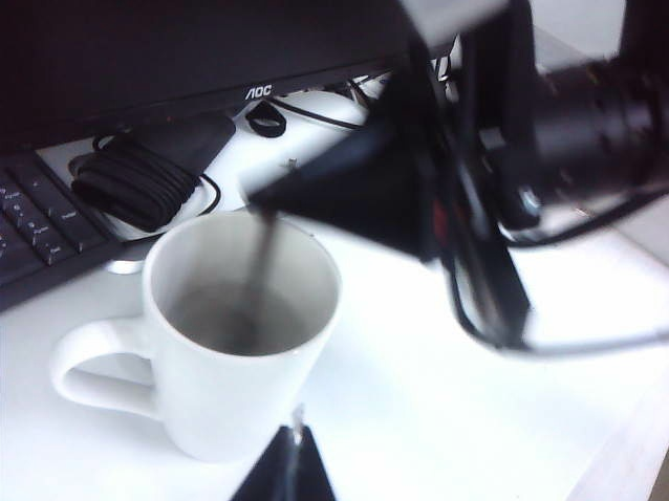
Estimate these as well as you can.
> I'm trying to tell which is farther from the camera, the spot at pixel (418, 147) or the spot at pixel (138, 318). Reply in plain English.
It would be the spot at pixel (138, 318).
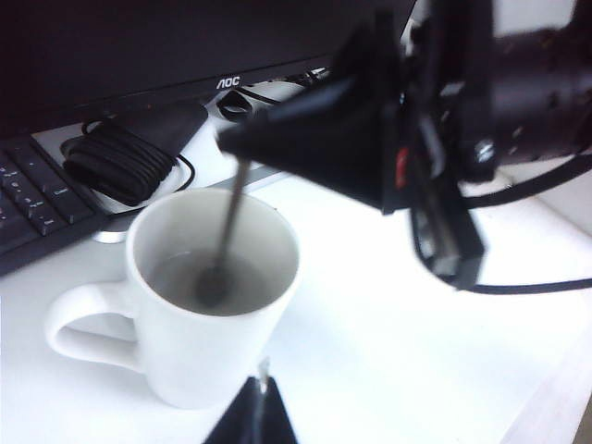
> I'm trying to tell which is farther from the camera, the spoon located at (229, 222) or the spot at pixel (129, 216). Reply in plain English.
It would be the spot at pixel (129, 216).
